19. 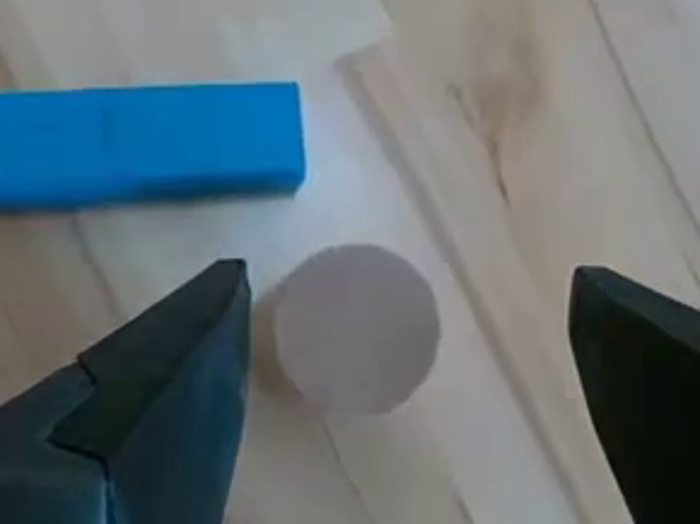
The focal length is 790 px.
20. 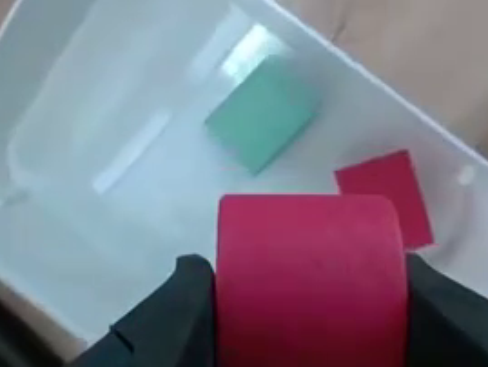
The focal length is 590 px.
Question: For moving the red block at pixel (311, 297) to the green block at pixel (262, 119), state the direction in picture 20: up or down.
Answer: up

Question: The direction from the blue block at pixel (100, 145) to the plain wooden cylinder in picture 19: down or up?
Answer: down

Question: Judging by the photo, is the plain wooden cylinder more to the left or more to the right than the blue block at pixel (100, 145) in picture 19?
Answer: right

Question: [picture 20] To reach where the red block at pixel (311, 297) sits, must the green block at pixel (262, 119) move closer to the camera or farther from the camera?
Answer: closer

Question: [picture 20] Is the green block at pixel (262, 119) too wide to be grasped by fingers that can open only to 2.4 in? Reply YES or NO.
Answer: NO

